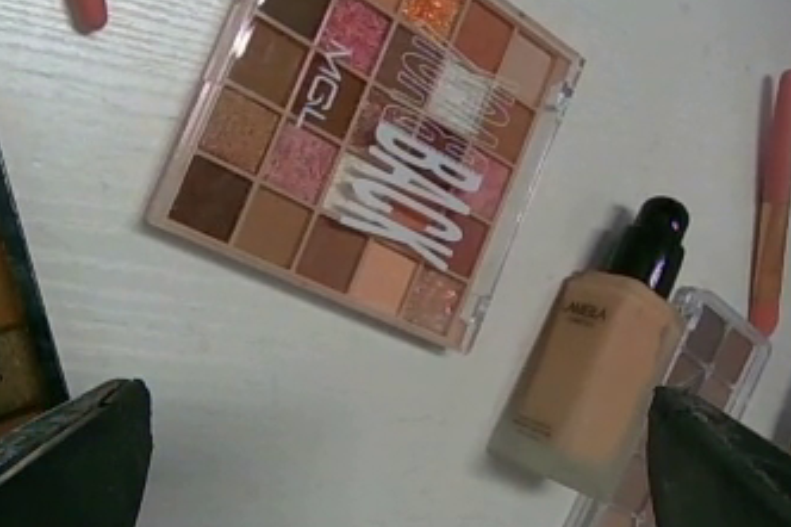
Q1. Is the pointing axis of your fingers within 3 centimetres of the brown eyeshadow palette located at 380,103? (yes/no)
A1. No.

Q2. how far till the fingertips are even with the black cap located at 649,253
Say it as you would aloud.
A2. Twelve centimetres.

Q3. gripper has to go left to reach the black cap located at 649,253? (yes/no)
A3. No.

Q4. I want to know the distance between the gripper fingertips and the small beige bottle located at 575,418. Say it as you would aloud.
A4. Fifteen centimetres.

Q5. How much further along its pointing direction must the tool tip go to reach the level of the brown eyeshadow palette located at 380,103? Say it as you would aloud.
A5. Thirteen centimetres.

